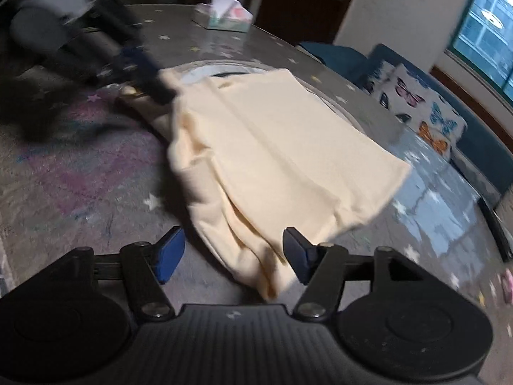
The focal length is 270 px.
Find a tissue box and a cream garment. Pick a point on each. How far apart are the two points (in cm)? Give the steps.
Tissue box: at (202, 17), depth ≈ 56.4 cm
Cream garment: at (262, 159), depth ≈ 25.5 cm
Offset in the image plane ≈ 36.9 cm
Depth offset = 56.4 − 25.5 = 30.9 cm
Total distance = √(offset in the image plane² + depth offset²) = √(36.9² + 30.9²) = 48.1 cm
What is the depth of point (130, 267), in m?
0.076
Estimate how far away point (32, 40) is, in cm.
11.7
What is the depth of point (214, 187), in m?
0.196
